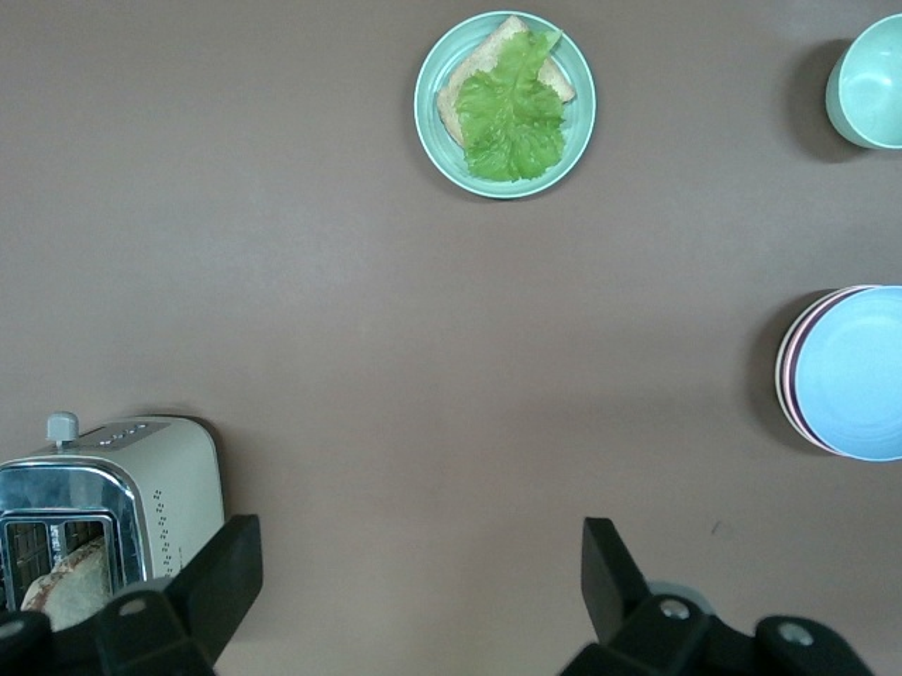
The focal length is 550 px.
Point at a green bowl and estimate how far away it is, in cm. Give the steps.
Position in the image: (874, 85)
Edges: (863, 31), (863, 147)
Size in pixels = 147 - 31 = 116 px
True size ≈ 11.7 cm
Depth = focal length × true size / size in pixels = 550 × 11.7 / 116 = 55.5 cm
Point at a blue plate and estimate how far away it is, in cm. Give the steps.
Position in the image: (860, 373)
Edges: (847, 297), (847, 455)
Size in pixels = 455 - 297 = 158 px
True size ≈ 18.2 cm
Depth = focal length × true size / size in pixels = 550 × 18.2 / 158 = 63.4 cm
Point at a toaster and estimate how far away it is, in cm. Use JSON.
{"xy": [120, 486], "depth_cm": 48.8}
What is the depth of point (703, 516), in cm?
67.0
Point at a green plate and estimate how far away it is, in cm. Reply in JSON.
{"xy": [430, 106], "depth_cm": 60.6}
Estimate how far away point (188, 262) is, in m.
0.63
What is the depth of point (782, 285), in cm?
64.2
